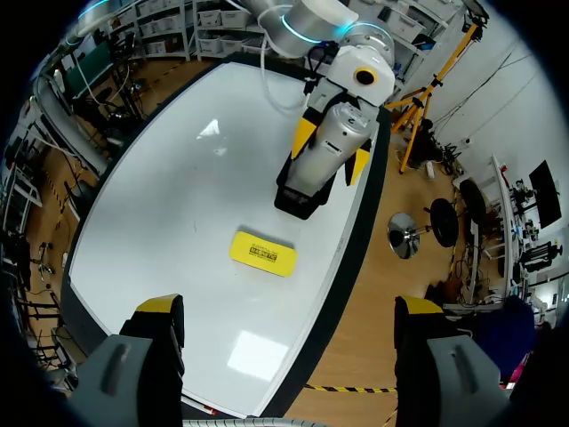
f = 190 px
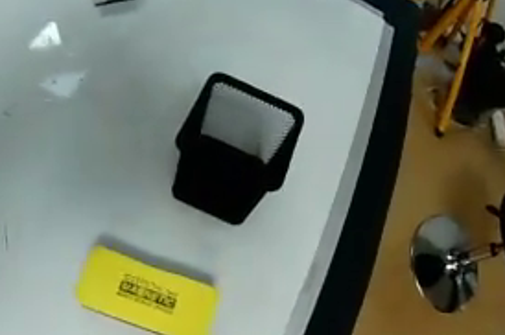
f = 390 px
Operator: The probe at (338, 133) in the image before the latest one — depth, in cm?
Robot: 16.2 cm, roughly.
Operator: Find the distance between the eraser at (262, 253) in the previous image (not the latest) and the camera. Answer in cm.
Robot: Depth: 30.2 cm.
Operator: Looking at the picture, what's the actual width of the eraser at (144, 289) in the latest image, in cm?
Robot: I'd put it at 4.9 cm.
